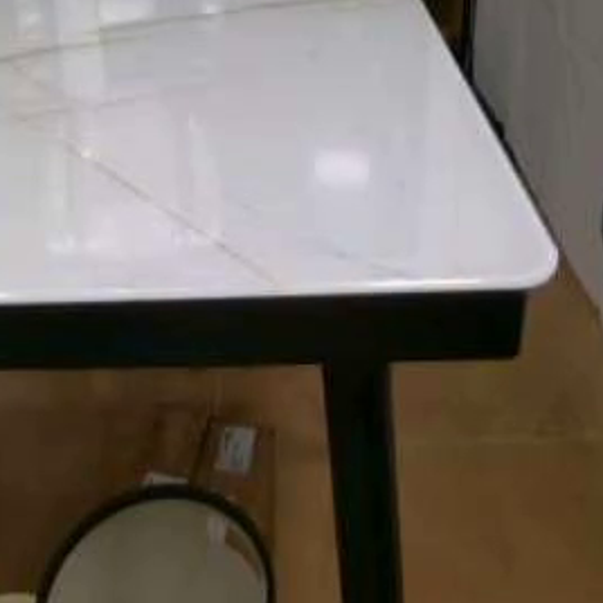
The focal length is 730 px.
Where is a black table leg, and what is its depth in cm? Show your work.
Location: (367, 453)
Opposite edges: (335, 526), (396, 521)
Size in the image = sqrt((396 - 335)**2 + (526 - 521)**2) = 61 px
Actual size ~ 4.2 cm
Distance = focal length * actual size / size in the image = 730 * 4.2 / 61 = 50.3 cm
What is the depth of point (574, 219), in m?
1.676
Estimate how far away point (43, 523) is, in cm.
133.4
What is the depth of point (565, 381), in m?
1.517
